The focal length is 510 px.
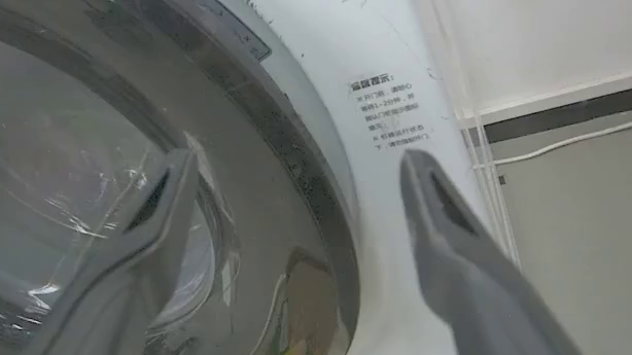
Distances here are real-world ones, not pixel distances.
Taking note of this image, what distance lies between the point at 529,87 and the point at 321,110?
2.187ft

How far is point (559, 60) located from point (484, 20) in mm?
137

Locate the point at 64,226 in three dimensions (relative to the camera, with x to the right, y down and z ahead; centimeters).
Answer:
(-22.3, 4.3, 43.6)

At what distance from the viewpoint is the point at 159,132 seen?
24.8 centimetres

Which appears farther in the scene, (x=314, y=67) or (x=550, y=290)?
(x=550, y=290)

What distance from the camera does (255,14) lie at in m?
0.23

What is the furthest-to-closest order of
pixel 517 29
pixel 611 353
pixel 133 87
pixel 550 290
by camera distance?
pixel 517 29 → pixel 550 290 → pixel 611 353 → pixel 133 87

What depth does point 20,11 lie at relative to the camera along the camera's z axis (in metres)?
0.21

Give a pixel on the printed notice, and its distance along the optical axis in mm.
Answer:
(386, 114), 262 mm

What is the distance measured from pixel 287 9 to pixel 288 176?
7.9 centimetres

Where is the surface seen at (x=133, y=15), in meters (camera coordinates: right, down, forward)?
(-0.074, -0.065, 0.193)

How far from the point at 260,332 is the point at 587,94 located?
0.70 m

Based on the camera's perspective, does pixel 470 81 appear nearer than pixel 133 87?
No

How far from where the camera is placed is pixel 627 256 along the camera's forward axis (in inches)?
26.19

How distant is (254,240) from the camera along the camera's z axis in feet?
0.94

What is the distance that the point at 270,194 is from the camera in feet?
0.83

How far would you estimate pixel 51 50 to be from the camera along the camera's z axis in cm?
22.8

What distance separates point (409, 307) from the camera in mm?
366
